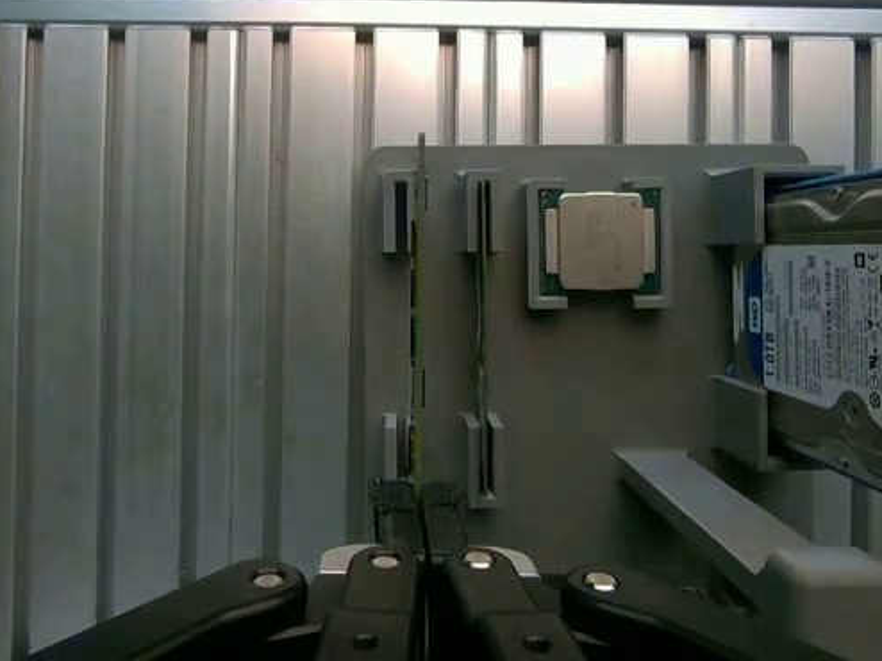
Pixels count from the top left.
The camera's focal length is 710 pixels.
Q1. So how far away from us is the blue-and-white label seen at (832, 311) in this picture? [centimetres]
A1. 24.9 centimetres.

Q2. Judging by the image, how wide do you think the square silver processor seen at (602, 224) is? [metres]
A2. 0.037 metres.

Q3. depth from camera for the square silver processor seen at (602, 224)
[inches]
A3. 12.3 inches.

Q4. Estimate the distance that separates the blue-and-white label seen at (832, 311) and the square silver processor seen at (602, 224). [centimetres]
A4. 9.5 centimetres.

